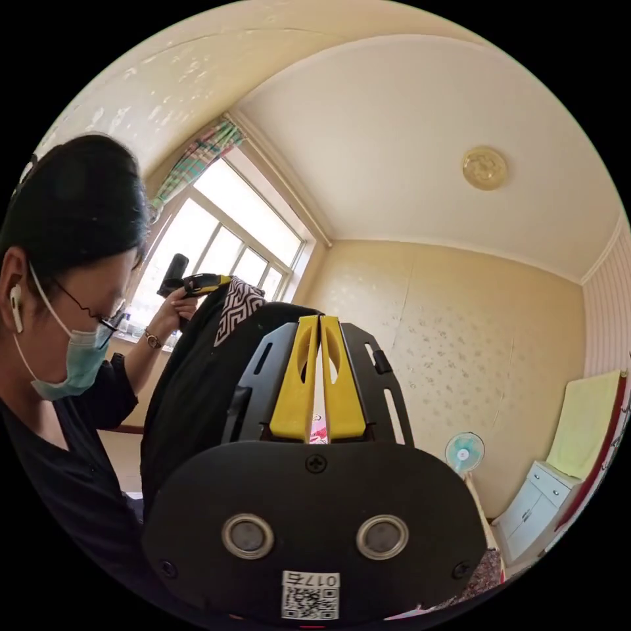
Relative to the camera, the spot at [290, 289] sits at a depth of 9.4 ft.
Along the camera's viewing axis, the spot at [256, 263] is 7.9 ft out.
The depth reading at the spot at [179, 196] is 4.1 ft.
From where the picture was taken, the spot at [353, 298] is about 8.6 ft away.
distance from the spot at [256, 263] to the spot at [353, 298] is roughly 4.9 ft
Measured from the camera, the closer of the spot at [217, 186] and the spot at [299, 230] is the spot at [217, 186].
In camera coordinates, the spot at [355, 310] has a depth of 8.4 ft.
